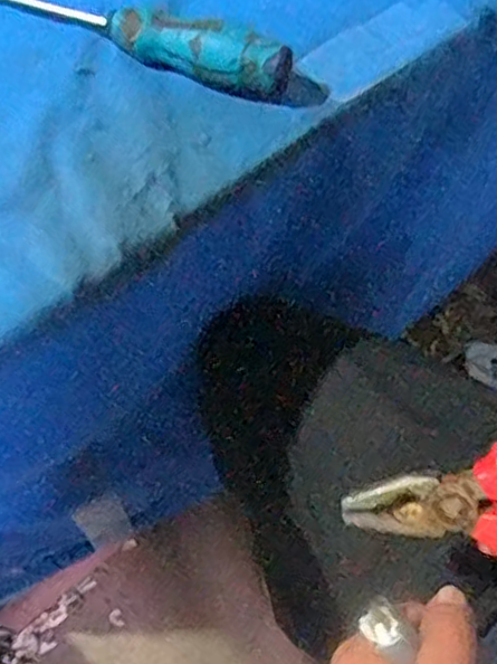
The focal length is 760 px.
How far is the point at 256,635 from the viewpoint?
34.37 inches

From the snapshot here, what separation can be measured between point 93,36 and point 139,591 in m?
0.662

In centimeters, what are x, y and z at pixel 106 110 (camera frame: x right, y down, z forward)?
(-7.7, -12.1, 43.1)

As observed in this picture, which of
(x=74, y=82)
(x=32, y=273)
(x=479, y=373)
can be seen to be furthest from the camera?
(x=479, y=373)

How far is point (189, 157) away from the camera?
416 millimetres

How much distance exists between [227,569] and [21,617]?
0.249m

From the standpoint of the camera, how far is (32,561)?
0.715 m

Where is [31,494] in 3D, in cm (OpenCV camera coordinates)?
(-20.2, 15.2, 70.5)

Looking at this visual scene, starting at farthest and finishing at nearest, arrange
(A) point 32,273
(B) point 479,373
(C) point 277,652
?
(B) point 479,373, (C) point 277,652, (A) point 32,273

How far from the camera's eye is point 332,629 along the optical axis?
29.76 inches

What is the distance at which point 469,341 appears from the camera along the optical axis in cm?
106.9

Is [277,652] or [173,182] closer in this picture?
[173,182]

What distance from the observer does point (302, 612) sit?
766mm

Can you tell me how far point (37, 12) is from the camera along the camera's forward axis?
1.527 ft

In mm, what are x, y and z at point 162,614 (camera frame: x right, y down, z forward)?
(-104, 340, 895)

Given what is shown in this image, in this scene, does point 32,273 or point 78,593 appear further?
point 78,593

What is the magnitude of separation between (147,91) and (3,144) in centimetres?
8.4

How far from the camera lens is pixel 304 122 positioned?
0.434 metres

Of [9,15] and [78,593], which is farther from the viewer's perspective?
[78,593]

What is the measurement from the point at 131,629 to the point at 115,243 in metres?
0.647

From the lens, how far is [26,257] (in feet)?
1.241

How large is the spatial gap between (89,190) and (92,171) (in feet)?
0.044

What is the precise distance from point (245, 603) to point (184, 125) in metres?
0.633
